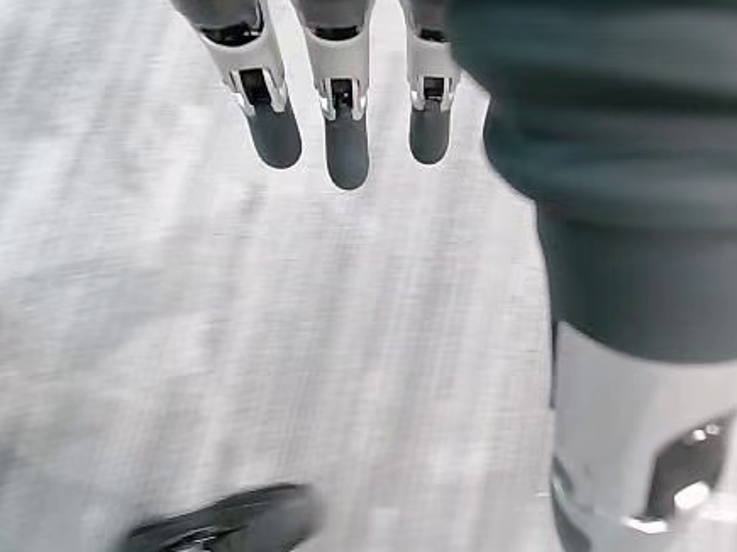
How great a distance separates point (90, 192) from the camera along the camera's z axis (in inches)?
20.52

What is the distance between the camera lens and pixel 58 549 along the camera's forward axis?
0.49 m

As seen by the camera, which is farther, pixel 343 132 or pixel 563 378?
pixel 343 132

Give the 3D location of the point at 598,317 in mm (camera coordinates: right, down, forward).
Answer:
(30, 5, 65)

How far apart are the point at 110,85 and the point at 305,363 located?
356mm

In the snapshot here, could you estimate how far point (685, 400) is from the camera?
69 millimetres

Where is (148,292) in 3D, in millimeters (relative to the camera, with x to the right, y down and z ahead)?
(-222, 16, 526)

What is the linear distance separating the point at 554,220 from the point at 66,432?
55.6 cm

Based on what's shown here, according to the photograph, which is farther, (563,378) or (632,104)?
(563,378)

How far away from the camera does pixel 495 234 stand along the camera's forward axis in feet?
2.10

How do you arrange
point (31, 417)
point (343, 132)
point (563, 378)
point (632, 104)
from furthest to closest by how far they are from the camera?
point (31, 417) > point (343, 132) > point (563, 378) > point (632, 104)

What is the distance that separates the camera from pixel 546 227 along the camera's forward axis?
0.06 metres

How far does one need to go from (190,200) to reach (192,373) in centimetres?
18.0

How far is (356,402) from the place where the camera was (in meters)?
0.57

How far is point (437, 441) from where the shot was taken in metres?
0.60

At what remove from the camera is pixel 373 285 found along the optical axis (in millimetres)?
592

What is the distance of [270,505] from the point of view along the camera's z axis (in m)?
0.53

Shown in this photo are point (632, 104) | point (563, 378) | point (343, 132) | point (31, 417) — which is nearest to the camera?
point (632, 104)

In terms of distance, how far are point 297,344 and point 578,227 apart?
52.0cm

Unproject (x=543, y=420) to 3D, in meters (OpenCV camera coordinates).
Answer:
(0.220, 0.182, 0.639)

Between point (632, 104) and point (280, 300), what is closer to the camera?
point (632, 104)

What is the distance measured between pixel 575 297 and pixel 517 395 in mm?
605

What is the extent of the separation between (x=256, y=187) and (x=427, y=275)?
0.22 meters
